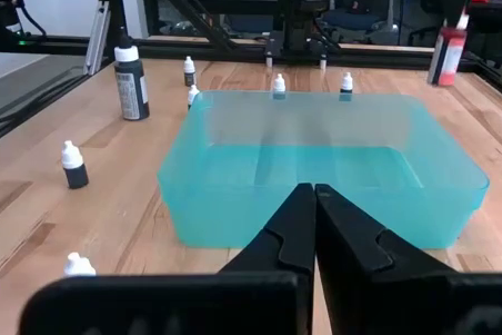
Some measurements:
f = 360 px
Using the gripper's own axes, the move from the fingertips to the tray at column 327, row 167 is 4.0 centimeters right, 11.9 centimeters down and 27.0 centimeters forward.
